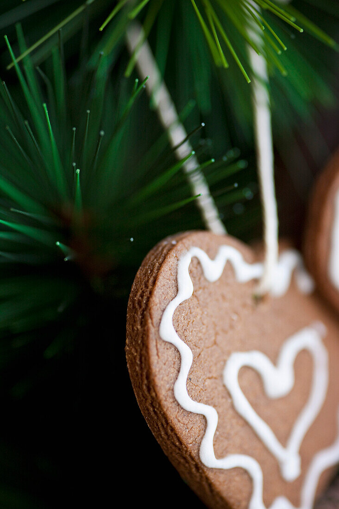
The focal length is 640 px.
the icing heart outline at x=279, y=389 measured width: 2 centimetres
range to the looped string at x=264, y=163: 12 centimetres
